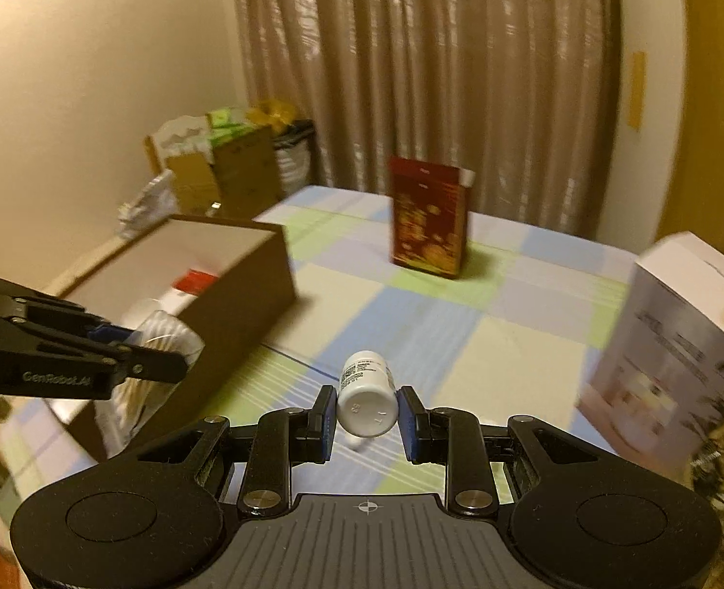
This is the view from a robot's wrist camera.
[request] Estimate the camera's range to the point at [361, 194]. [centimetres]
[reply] ~80.9 cm
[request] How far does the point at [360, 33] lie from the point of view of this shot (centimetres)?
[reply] ~133.9 cm
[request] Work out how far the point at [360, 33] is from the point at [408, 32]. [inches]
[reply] ~9.8 in
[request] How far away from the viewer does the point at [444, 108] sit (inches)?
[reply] ~56.1 in
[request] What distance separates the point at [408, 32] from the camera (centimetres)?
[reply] ~122.5 cm
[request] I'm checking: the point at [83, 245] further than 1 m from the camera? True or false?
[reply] True
